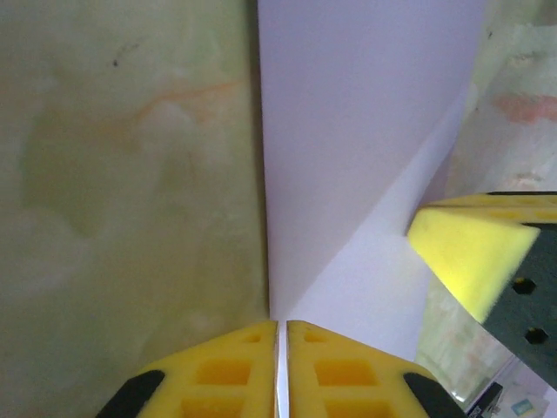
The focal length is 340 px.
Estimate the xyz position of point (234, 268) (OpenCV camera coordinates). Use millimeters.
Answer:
(-11, 14, 82)

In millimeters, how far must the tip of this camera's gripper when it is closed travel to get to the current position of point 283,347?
10

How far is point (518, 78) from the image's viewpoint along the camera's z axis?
0.534ft

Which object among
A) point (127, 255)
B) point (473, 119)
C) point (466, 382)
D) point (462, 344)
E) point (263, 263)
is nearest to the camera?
point (127, 255)

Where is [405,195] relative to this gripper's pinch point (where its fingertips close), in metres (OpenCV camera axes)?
(0.046, -0.035, 0.031)

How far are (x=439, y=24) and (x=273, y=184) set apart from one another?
7.6 centimetres

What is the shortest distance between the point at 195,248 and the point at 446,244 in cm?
9.1

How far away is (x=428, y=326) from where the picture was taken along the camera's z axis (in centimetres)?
19.3

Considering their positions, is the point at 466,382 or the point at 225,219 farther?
the point at 466,382

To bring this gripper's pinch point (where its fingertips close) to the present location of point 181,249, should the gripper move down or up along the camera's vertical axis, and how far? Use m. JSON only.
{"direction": "up", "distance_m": 0.021}

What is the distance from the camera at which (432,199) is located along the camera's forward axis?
0.468 ft

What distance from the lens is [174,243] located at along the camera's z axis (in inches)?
2.73

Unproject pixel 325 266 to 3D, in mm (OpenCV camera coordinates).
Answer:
(15, 18, 107)

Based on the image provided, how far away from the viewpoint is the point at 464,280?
114 mm

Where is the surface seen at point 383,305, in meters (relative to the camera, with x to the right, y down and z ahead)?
(0.044, 0.040, 0.143)

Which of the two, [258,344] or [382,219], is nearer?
[258,344]

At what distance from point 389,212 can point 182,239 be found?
79 millimetres

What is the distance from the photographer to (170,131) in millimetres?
61

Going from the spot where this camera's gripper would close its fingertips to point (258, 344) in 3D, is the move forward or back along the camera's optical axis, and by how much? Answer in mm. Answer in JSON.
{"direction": "back", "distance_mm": 20}

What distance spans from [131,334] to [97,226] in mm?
25

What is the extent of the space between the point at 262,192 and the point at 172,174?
0.075 feet

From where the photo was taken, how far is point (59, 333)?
60mm

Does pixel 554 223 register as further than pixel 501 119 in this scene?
No

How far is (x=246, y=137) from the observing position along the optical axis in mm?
73

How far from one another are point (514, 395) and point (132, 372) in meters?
0.653

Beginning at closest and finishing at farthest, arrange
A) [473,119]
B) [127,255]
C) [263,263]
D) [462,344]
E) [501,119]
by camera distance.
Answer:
[127,255], [263,263], [473,119], [501,119], [462,344]

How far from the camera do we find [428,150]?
0.417ft
